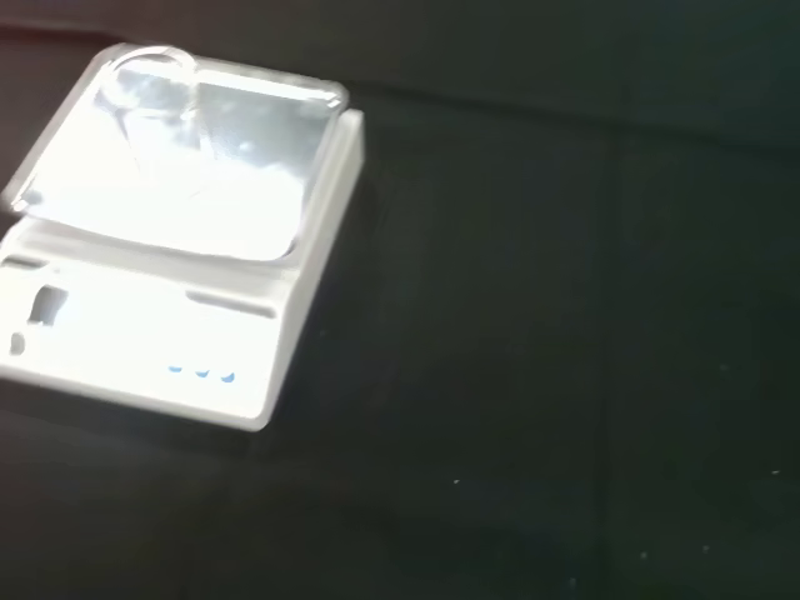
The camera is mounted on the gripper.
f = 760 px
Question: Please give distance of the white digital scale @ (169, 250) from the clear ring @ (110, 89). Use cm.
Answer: approx. 13.9cm

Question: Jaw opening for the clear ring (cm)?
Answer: approx. 6.2cm

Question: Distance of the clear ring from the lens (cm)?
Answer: approx. 52.1cm

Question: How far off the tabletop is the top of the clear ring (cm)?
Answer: approx. 9.2cm

